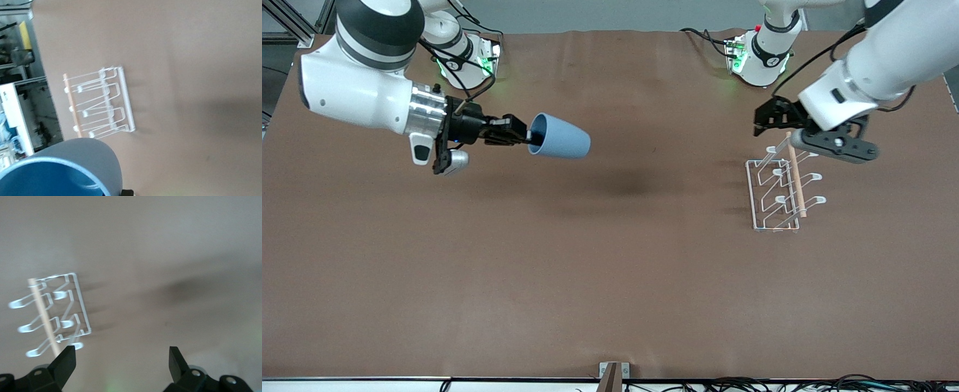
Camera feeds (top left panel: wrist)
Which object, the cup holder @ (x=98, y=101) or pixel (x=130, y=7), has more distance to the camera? The cup holder @ (x=98, y=101), by depth.
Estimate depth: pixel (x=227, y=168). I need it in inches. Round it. About 24 inches from the camera.
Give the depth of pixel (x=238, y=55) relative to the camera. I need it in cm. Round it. Approximately 52 centimetres.
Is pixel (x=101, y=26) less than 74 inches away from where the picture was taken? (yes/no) Yes
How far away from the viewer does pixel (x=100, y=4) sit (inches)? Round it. Its depth is about 35 inches.
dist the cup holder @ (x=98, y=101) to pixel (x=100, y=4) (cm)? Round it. I get 39 centimetres.
